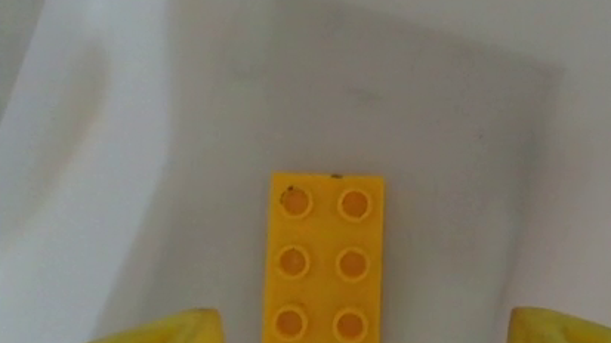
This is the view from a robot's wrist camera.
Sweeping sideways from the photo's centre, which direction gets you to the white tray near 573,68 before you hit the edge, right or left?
right

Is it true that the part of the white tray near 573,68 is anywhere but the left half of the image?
yes

